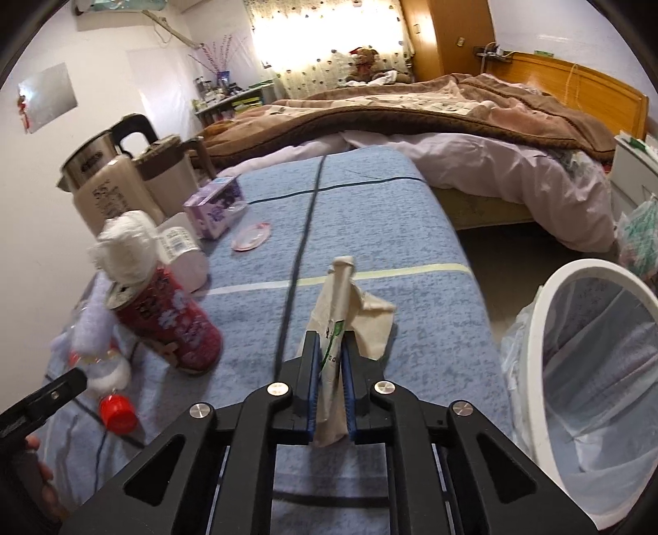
The estimated depth of the spot at (x=273, y=63) from the camera is 184 centimetres.
In camera coordinates, the spot at (x=463, y=176) has a depth of 48 centimetres.
The spot at (x=195, y=447) sits 5 centimetres from the camera.
Of the pair the spot at (x=161, y=233) and the spot at (x=302, y=104), the one farther out is the spot at (x=302, y=104).
The difference in camera distance, the spot at (x=230, y=312) minus the spot at (x=141, y=286), is 8 centimetres.
